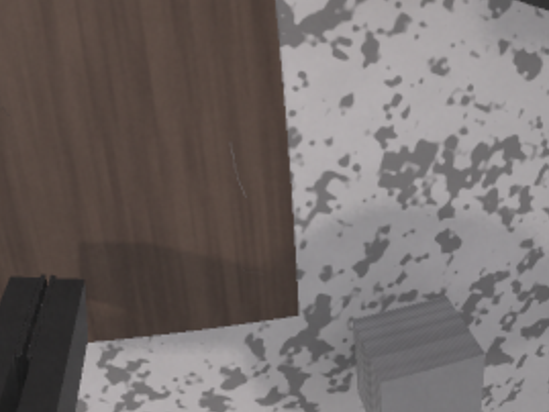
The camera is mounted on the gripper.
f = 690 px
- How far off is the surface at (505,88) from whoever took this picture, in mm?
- 168mm.
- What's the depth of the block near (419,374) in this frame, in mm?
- 166mm.
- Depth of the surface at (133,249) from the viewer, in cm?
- 17cm.
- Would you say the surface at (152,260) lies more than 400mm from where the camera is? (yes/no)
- No.
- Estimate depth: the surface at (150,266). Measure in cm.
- 17cm.
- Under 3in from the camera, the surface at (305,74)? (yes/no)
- No.
